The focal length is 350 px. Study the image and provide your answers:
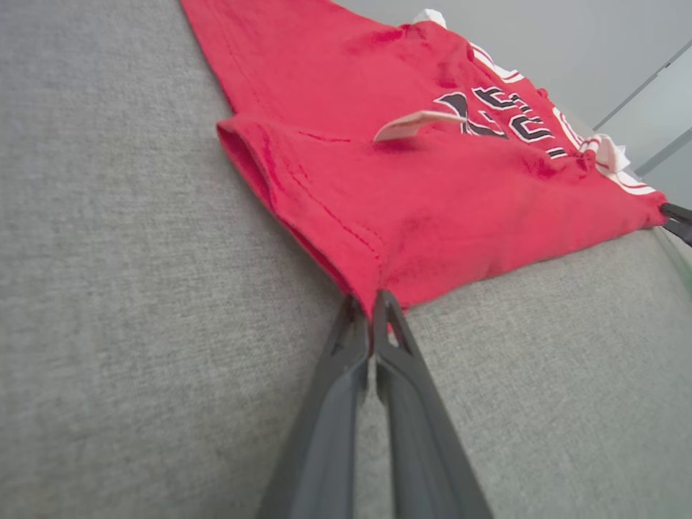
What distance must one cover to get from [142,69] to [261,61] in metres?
0.056

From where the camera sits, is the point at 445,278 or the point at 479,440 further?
the point at 445,278

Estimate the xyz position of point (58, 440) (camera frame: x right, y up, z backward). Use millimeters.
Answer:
(-57, -36, -70)

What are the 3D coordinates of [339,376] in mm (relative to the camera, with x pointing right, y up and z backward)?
(-1, -24, -73)

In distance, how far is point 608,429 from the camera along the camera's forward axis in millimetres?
153

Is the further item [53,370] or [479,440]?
[479,440]

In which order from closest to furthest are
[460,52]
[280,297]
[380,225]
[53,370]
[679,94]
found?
[53,370] → [280,297] → [380,225] → [460,52] → [679,94]

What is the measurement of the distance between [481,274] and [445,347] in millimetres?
47

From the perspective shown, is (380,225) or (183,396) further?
(380,225)

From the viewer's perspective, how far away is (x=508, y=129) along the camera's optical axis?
26.6 cm

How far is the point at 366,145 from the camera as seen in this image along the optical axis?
0.543 feet

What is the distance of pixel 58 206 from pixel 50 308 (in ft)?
0.095

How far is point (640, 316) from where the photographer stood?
0.227 meters

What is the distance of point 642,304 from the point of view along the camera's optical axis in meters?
0.237

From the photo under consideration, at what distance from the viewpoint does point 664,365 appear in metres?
0.210

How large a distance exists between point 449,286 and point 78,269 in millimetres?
121

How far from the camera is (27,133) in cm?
10.3

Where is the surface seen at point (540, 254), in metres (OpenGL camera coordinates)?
(0.111, 0.003, -0.191)

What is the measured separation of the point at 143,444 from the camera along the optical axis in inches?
2.99

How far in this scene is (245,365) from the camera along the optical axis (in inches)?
3.70

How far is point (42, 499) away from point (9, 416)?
0.68 inches

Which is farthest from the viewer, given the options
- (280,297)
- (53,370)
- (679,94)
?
(679,94)

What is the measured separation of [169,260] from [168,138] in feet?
0.163
